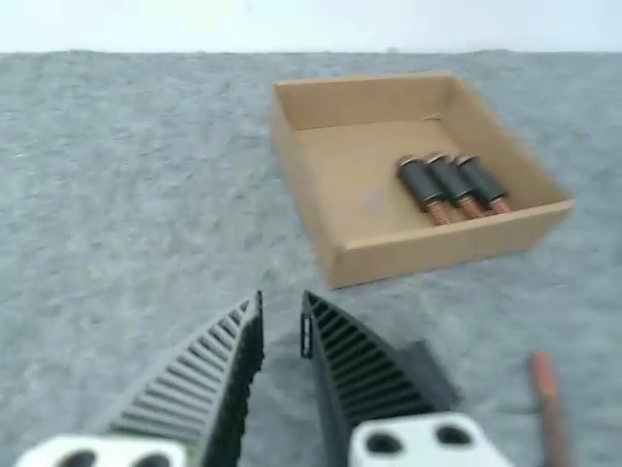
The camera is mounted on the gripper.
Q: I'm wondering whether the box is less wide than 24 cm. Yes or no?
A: yes
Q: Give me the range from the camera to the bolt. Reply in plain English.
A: I'd say 19.7 cm.
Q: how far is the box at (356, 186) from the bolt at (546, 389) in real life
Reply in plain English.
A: Somewhere around 14.6 cm.
